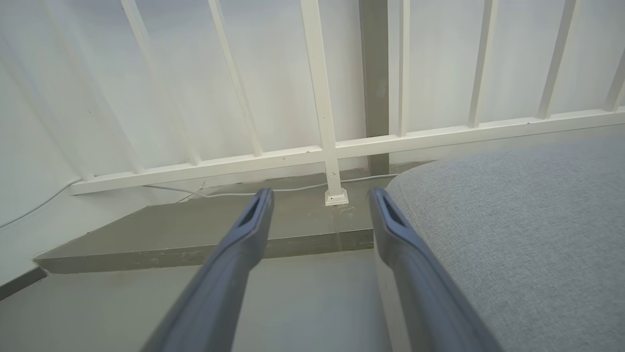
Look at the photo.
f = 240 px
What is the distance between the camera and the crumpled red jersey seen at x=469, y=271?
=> not in frame
How far from the spot at x=535, y=327 is the spot at x=139, y=223?
=> approx. 99.7 centimeters
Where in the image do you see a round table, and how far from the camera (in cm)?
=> round table not found
Locate a low grey step and estimate the distance from the camera (cm).
=> x=195, y=230, 73.1 centimeters
Any white railing in view? True or false?
=> true
